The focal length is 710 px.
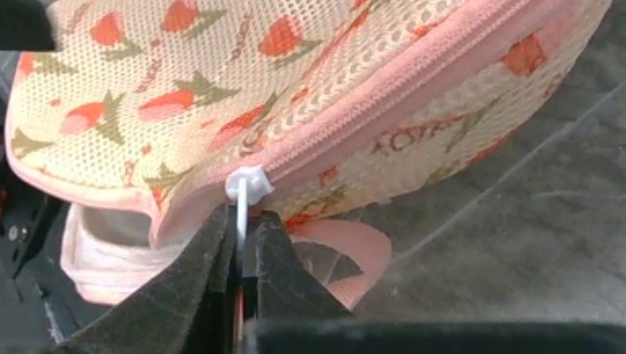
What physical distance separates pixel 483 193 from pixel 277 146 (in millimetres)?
134

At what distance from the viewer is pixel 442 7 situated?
0.14m

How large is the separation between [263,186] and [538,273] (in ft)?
0.44

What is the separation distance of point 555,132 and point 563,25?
10.5 cm

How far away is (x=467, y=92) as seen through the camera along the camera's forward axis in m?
0.14

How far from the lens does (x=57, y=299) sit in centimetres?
44.2

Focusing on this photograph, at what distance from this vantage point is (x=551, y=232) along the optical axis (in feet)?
0.78

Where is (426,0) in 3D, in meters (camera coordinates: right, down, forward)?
(0.023, -0.036, 0.144)

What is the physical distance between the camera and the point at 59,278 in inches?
17.64

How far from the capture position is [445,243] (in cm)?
26.5

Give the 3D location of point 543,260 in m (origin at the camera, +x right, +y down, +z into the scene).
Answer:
(0.075, 0.027, 0.239)

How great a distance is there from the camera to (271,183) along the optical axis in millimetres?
142

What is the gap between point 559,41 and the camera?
14.7cm

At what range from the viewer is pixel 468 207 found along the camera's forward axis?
0.26 m

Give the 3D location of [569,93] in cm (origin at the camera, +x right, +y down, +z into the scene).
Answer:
(8.6, -2.8, 24.2)
